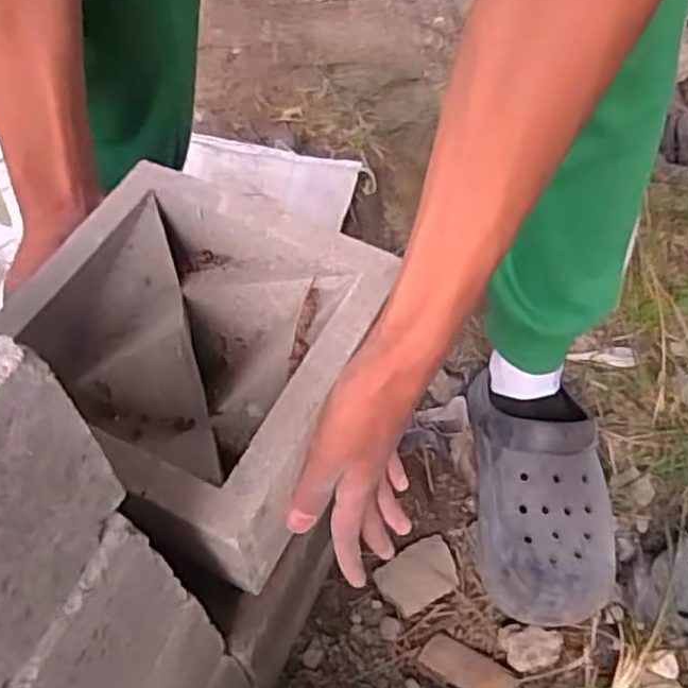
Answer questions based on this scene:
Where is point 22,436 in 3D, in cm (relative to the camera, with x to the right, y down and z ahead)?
(-8.9, 2.6, 20.9)

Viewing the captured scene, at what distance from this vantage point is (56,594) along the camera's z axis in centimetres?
25.0

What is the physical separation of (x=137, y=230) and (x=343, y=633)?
14.93 inches

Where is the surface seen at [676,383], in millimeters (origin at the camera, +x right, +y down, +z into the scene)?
(348, 41, 748)

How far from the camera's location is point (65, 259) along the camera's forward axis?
461 millimetres

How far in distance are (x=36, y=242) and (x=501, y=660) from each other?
1.573 feet

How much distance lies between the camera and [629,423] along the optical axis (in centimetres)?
74.0

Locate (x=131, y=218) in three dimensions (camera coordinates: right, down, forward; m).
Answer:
(-0.138, -0.083, 0.484)

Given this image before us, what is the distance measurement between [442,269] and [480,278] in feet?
0.066

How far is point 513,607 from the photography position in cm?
58.0

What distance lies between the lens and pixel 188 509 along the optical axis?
0.365 meters

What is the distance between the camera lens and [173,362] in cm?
43.8

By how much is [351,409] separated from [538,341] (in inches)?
10.30

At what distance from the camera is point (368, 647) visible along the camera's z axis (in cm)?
62.6

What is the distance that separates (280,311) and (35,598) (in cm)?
25.4

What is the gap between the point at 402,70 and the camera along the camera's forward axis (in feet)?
3.754

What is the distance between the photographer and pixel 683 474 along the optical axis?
2.244 ft
